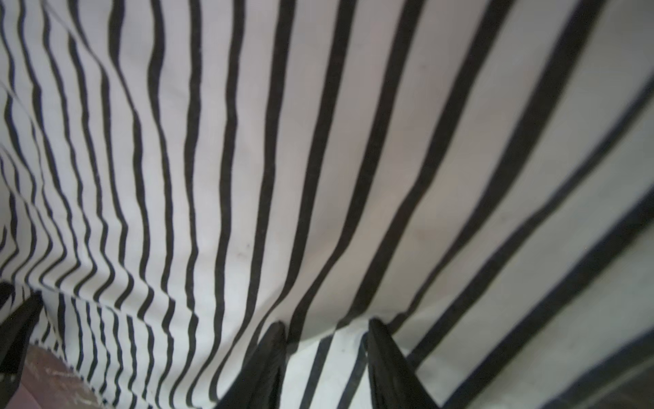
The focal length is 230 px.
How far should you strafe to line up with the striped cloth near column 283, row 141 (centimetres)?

Roughly 1.5 centimetres to the left for the striped cloth near column 283, row 141.

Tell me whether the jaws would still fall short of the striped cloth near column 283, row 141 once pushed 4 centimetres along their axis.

No.

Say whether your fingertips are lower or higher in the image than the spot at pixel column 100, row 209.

In the image, the fingertips appear lower than the spot at pixel column 100, row 209.

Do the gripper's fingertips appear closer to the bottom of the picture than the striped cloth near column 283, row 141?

Yes.

